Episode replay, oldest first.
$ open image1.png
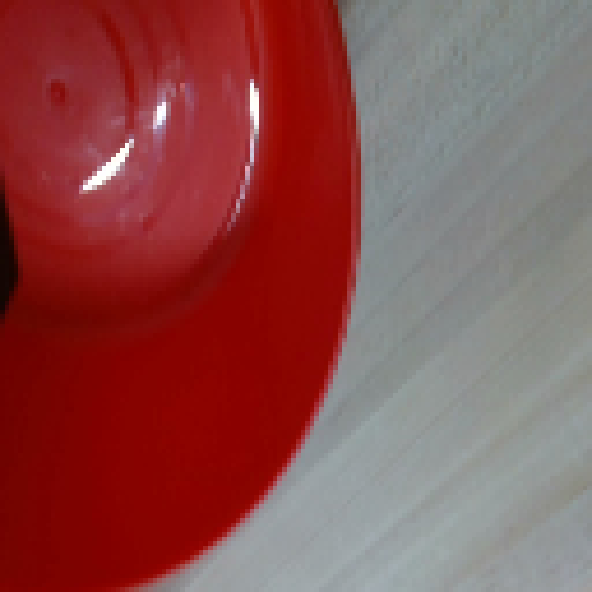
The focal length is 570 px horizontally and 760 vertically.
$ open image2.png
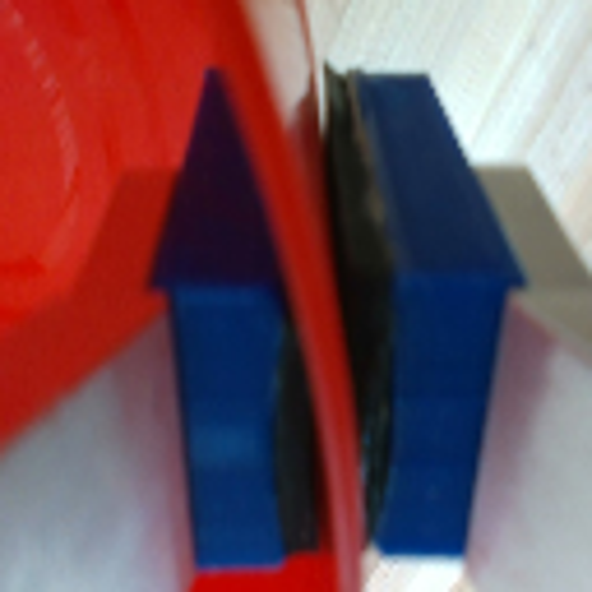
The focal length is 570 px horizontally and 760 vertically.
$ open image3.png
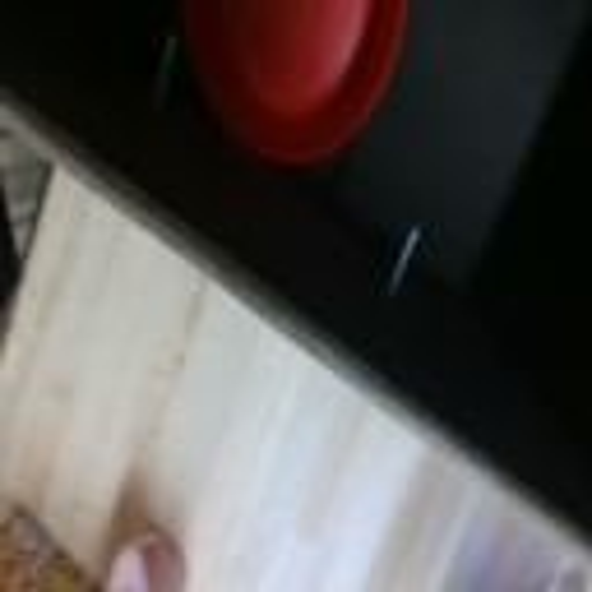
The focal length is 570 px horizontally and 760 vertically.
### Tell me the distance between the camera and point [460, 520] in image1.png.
7.4 inches

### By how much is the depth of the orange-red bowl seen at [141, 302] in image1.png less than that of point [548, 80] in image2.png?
8.6 inches

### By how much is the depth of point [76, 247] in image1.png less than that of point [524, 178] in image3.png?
8.2 inches

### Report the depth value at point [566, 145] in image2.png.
14.5 inches

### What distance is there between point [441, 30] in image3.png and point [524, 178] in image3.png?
3.2 inches

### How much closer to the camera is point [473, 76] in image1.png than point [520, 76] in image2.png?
8.9 inches

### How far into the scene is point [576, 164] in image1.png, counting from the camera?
5.5 inches

